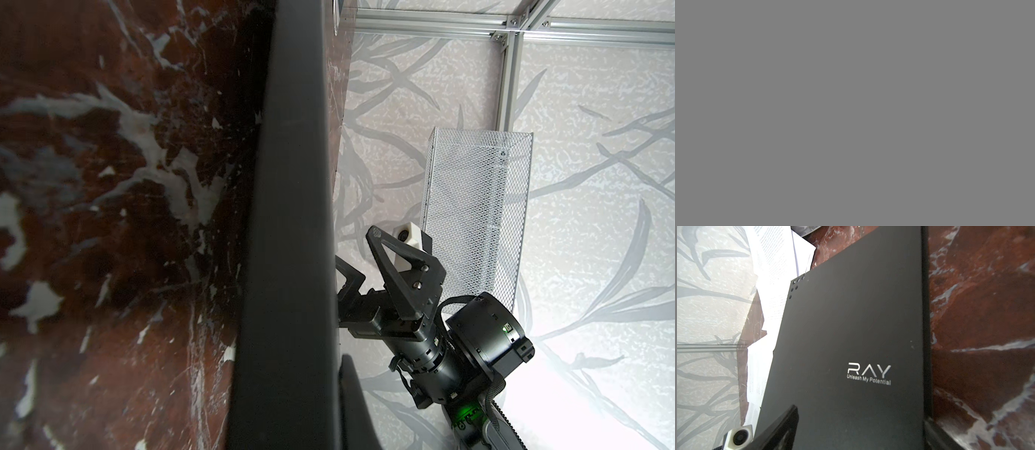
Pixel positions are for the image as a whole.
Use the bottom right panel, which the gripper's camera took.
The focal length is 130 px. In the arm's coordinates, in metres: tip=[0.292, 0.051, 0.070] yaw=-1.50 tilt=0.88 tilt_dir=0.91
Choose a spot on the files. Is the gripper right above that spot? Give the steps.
Files: pixel (774, 264)
Spot straight below the gripper: (860, 405)
Offset right in the picture ~ -0.305 m
Offset up in the picture ~ 0.255 m
Picture right, in the arm's axes = (cos(yaw), sin(yaw)) = (cos(-1.50), sin(-1.50)) = (0.071, -0.997)
Picture up, in the arm's axes = (-sin(yaw), cos(yaw)) = (0.997, 0.071)
Move = offset right * picture right + offset up * picture up = -0.305 * (0.071, -0.997) + 0.255 * (0.997, 0.071) = (0.233, 0.322) m
New position = tip + move = (0.292, 0.051) + (0.233, 0.322) = (0.525, 0.373) m
Length of the move = sqrt(0.233**2 + 0.322**2) = 0.397 m
Lined up (within 0.02 m)? 0.397 >= 0.02, so no
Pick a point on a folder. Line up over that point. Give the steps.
Folder: pixel (851, 323)
Spot straight below the gripper: (860, 405)
Offset right in the picture ~ -0.021 m
Offset up in the picture ~ 0.069 m
Picture right, in the arm's axes = (cos(yaw), sin(yaw)) = (cos(-1.50), sin(-1.50)) = (0.071, -0.997)
Picture up, in the arm's axes = (-sin(yaw), cos(yaw)) = (0.997, 0.071)
Move = offset right * picture right + offset up * picture up = -0.021 * (0.071, -0.997) + 0.069 * (0.997, 0.071) = (0.067, 0.026) m
New position = tip + move = (0.292, 0.051) + (0.067, 0.026) = (0.359, 0.077) m
Length of the move = sqrt(0.067**2 + 0.026**2) = 0.072 m
Lined up before moving (within 0.02 m)? 0.072 >= 0.02, so no
